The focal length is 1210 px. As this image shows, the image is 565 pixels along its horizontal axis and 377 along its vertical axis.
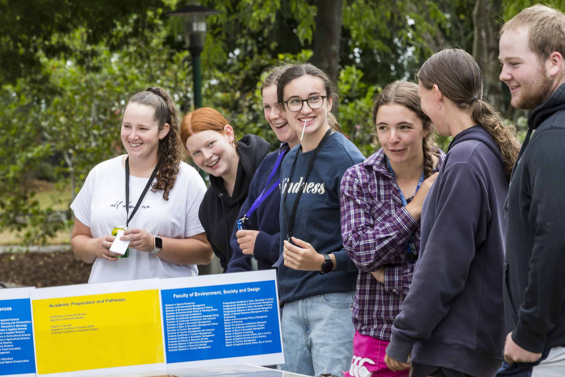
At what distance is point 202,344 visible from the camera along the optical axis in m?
4.57

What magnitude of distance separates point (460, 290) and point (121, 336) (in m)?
1.35

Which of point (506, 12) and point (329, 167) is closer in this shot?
point (329, 167)

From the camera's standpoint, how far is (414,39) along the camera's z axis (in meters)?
19.9

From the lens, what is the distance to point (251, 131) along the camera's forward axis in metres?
17.9

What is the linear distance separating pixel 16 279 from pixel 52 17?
6051 mm

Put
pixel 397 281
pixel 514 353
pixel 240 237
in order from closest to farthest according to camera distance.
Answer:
pixel 514 353 < pixel 397 281 < pixel 240 237

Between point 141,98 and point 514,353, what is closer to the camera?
point 514,353

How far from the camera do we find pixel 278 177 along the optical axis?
18.7 ft

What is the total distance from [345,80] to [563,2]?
3.29 meters

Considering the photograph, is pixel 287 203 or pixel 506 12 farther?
pixel 506 12

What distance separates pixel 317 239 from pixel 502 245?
3.69 feet

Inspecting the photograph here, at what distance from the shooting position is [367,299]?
4715 mm

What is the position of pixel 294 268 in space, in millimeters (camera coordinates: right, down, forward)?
(47, 321, 4859)

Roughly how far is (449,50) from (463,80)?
189mm

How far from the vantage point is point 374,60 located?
3847cm

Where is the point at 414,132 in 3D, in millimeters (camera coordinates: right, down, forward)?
(521, -222, 4785)

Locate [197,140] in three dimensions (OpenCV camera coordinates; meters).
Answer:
(-0.42, -0.24, 6.04)

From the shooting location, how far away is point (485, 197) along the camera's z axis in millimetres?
3955

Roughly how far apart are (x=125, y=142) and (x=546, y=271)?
3.31 metres

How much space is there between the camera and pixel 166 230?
6.20 metres

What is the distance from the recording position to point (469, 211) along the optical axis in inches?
153

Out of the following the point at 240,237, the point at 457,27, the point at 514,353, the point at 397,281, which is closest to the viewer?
the point at 514,353
